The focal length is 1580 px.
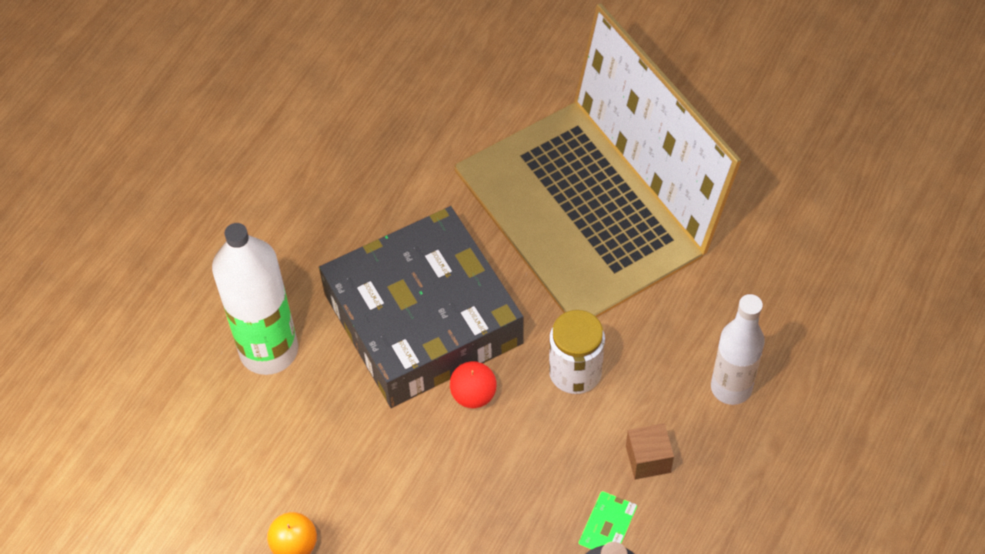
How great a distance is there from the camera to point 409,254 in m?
2.323

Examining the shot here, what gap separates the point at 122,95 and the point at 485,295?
2.459 ft

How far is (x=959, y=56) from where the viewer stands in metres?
2.606

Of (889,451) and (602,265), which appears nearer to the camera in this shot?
(889,451)

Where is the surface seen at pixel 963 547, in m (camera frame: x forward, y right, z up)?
(2.150, 0.643, -0.369)

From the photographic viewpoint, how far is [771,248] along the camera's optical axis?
241.2 cm

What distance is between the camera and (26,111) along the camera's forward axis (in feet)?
8.465

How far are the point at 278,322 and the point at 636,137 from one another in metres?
0.630

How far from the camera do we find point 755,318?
2.096 metres

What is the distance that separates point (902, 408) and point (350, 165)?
92.6 centimetres

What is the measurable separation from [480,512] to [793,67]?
37.03 inches

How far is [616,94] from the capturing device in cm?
243.3

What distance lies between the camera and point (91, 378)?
231.5 centimetres

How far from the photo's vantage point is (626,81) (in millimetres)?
2397

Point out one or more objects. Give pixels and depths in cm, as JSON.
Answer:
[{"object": "card", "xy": [607, 521], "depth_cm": 217.9}, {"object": "jar", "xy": [576, 352], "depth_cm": 218.5}]

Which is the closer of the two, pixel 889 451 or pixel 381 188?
pixel 889 451

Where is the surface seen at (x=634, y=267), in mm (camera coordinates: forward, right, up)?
(2385, 215, 15)
